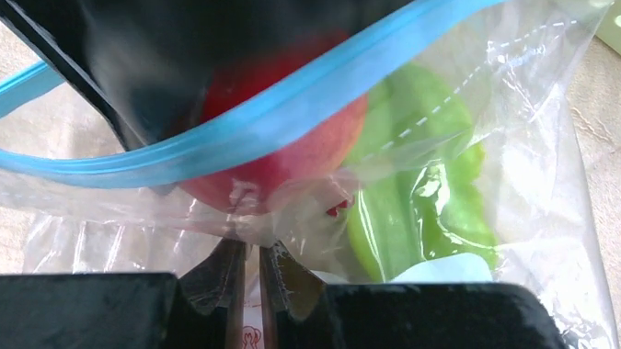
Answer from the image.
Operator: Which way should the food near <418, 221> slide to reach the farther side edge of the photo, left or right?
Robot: Left.
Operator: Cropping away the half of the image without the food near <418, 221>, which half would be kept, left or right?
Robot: Right.
